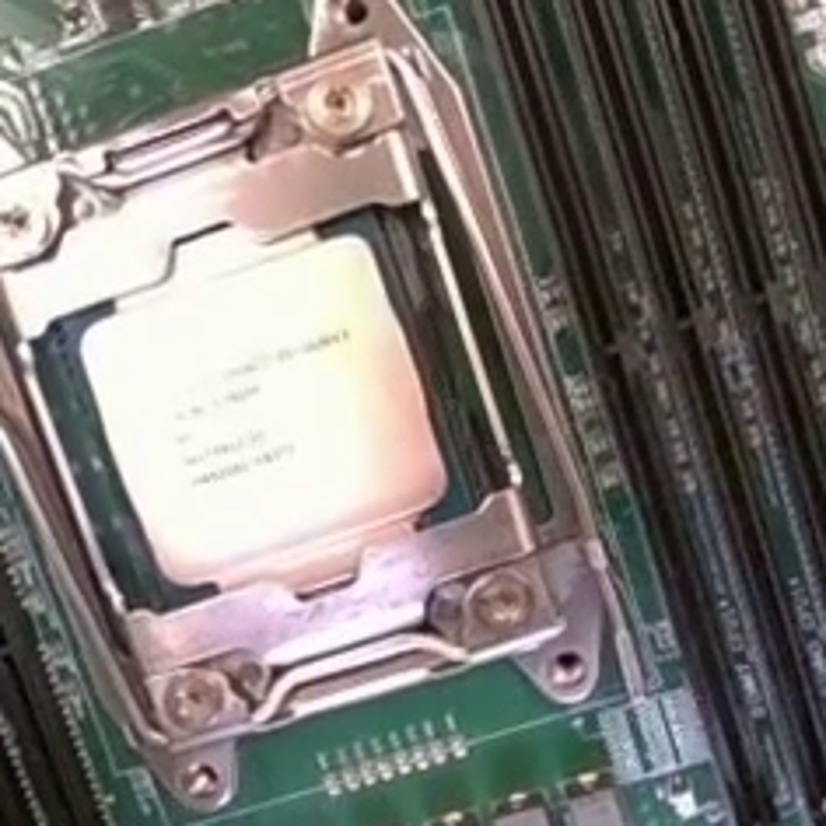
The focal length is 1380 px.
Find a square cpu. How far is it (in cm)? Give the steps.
Pixel: (243, 418)
Edges: (114, 464), (416, 364)
Size in pixels = sqrt((416 - 114)^2 + (464 - 364)^2) = 318 px
Physical size: about 4.3 cm
Depth = focal length * physical size / size in pixels = 1380 * 4.3 / 318 = 18.7 cm
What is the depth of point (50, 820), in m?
0.205
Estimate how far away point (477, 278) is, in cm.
18.5
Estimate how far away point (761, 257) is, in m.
0.180
